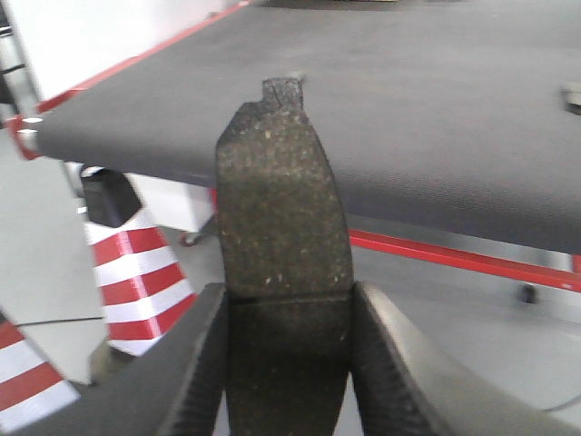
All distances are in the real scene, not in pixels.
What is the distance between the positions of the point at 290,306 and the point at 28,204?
91.55 inches

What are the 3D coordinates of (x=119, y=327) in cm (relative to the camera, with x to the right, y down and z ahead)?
(-44.7, 32.5, 118.2)

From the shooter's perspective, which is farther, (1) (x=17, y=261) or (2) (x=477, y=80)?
(1) (x=17, y=261)

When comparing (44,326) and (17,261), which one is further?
(17,261)

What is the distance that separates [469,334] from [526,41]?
2.533ft

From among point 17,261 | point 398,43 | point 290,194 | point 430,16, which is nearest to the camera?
point 290,194

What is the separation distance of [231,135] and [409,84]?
81.7 cm

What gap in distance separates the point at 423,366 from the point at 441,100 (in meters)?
0.781

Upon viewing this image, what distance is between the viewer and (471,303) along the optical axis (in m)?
1.357

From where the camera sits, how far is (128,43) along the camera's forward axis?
127.7 centimetres

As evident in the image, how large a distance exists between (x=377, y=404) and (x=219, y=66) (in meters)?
1.037

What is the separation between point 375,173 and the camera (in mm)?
643

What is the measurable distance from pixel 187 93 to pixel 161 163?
0.715 feet

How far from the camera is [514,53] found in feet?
3.141

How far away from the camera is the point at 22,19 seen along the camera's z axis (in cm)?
131.4

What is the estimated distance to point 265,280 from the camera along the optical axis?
0.118m

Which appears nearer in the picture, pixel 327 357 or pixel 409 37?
pixel 327 357

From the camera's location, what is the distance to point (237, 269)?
4.65 inches

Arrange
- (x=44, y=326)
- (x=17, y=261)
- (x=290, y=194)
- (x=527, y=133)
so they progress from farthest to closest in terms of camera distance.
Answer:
(x=17, y=261), (x=44, y=326), (x=527, y=133), (x=290, y=194)

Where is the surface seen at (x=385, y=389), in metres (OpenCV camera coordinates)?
(0.019, 0.037, 0.090)

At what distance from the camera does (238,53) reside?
1.120 metres

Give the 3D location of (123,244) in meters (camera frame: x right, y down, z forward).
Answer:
(-0.388, 0.096, 1.045)

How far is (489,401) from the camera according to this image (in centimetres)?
7.2
